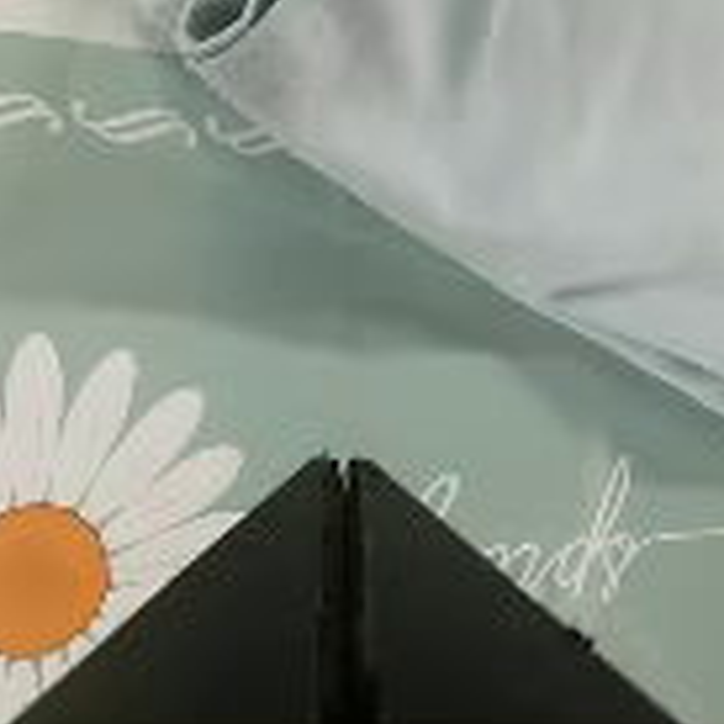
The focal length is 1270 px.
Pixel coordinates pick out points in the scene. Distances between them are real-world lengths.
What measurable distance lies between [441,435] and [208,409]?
7.1cm

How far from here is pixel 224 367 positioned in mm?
330

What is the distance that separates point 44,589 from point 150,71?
5.13 inches

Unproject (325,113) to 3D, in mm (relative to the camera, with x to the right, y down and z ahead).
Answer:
(-9, -61, 310)

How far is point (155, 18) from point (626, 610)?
0.751 feet

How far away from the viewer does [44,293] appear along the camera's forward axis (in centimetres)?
30.7

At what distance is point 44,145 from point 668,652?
25.1cm

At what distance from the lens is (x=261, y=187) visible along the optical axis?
33.0 cm

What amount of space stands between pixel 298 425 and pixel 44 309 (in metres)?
0.07

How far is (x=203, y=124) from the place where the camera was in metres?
0.32

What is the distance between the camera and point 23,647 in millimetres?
312

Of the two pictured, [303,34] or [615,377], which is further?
[615,377]

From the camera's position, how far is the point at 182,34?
0.988 feet

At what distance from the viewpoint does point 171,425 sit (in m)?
0.33

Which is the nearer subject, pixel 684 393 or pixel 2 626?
pixel 2 626

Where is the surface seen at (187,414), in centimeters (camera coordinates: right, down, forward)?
(-4.5, 1.4, 32.7)

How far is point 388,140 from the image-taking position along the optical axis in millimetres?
316

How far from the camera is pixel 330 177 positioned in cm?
33.8

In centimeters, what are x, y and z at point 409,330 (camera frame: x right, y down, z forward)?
(1.3, -0.9, 35.5)

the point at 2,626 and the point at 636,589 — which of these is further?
the point at 636,589

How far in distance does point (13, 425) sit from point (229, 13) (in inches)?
4.42
